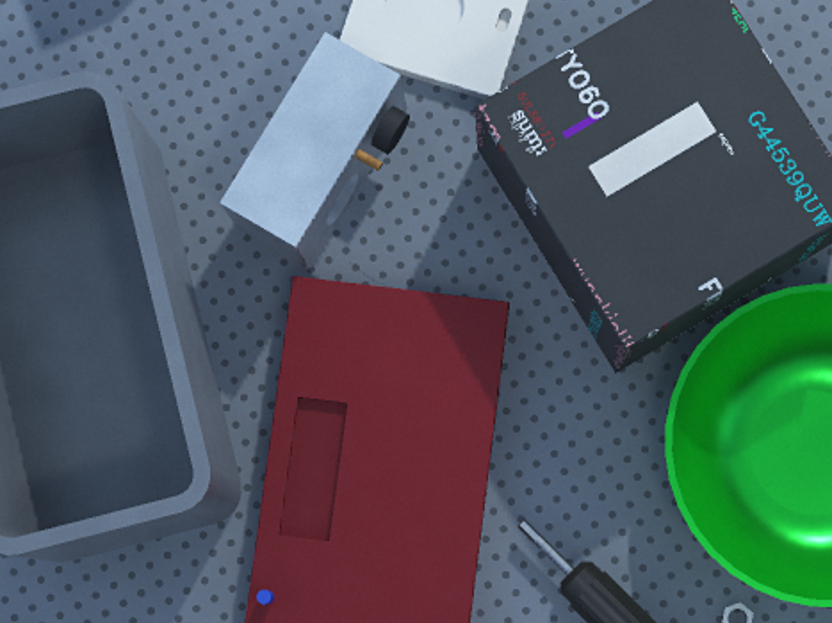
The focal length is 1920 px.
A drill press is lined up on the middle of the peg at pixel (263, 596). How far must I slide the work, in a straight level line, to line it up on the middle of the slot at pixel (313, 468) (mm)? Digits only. 60
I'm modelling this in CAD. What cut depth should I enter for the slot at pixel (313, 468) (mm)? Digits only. 4
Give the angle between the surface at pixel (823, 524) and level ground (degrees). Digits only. 3
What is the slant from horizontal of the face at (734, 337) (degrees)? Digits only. 60
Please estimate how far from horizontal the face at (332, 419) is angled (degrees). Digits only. 0
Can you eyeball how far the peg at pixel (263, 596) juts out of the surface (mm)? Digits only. 13
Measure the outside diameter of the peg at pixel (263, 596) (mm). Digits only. 6
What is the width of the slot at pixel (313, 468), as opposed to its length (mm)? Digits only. 23
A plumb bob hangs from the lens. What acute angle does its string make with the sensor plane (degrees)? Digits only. 80
